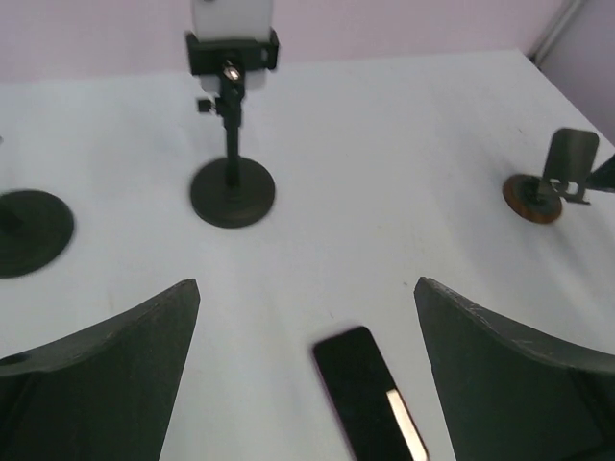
Looking down the gripper's axis, the fingertips are behind the clamp stand near [233, 187] by 27.0 cm.
Relative to the end effector, the white phone falls on the left.
Projected onto the approach axis, the distance from the fingertips to the white phone comes to 28.3 cm.
The arm's lateral step to align the jaws with the clamp stand near [233, 187] is 9.5 cm to the left.
